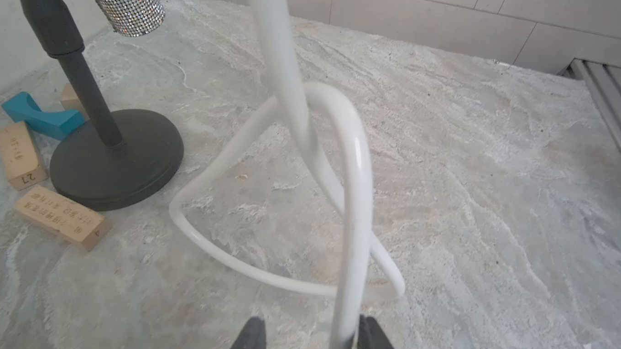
The black stand at <114, 159> would linger in the frame longest under a pan in which direction, left or right? Answer: left
Is the horizontal gap from the teal block at <41, 119> to the right edge bigger than half the image width? Answer: yes
